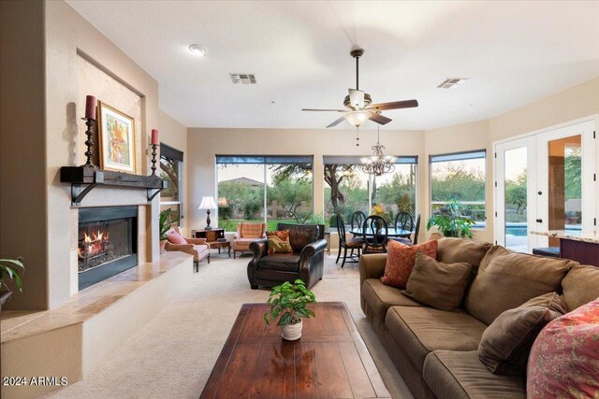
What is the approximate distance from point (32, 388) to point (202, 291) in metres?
2.12

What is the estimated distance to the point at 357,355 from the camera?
64.5 inches

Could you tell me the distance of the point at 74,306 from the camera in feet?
7.72

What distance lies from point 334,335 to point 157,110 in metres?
3.81

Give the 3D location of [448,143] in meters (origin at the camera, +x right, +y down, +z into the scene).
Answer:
(3.41, -1.28, 6.46)

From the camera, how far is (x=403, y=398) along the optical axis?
184cm

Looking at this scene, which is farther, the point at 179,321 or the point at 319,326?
the point at 179,321

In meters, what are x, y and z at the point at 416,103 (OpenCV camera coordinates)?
(1.26, -1.04, 3.06)

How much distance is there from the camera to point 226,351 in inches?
66.2

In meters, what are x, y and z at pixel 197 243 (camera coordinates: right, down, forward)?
(-1.96, 0.85, 5.48)

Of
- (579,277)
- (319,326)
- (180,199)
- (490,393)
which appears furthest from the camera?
(180,199)

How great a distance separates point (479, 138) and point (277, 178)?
4526mm

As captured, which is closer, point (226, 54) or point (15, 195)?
point (15, 195)

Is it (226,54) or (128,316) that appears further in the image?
(226,54)

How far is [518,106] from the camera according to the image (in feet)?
16.9

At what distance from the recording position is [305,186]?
6898 mm

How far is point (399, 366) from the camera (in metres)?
2.03

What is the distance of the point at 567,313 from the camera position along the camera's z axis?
4.29 feet

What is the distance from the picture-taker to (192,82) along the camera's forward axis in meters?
4.05

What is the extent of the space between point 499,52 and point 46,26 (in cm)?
441

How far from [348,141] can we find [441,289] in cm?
499

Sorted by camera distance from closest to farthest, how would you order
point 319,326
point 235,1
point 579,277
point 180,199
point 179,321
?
point 579,277 < point 319,326 < point 235,1 < point 179,321 < point 180,199

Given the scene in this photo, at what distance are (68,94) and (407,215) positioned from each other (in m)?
5.44
